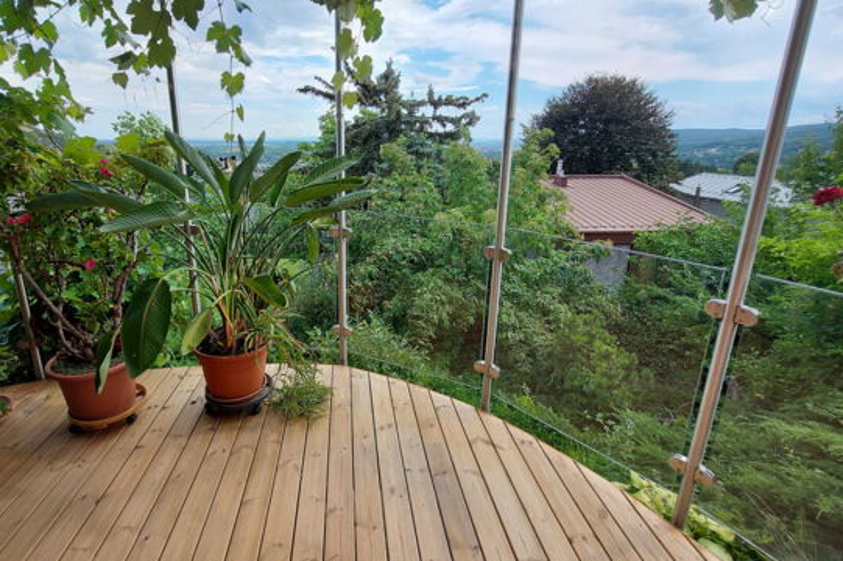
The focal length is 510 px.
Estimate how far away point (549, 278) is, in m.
1.963
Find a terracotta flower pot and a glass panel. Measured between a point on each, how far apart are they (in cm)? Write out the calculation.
Terracotta flower pot: pixel (94, 399), depth ≈ 197.6 cm
Glass panel: pixel (606, 348), depth ≈ 184.8 cm
Offset across the image ≈ 193.2 cm
Depth offset = 197.6 - 184.8 = 12.8 cm
Straight-line distance = √(offset across the image² + depth offset²) = √(193.2² + 12.8²) = 193.6 cm
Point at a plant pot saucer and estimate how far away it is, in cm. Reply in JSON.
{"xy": [111, 419], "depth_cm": 201.4}
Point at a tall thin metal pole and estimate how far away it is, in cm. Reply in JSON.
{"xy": [502, 204], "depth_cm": 194.0}
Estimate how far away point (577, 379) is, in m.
1.957
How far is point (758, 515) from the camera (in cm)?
154.5
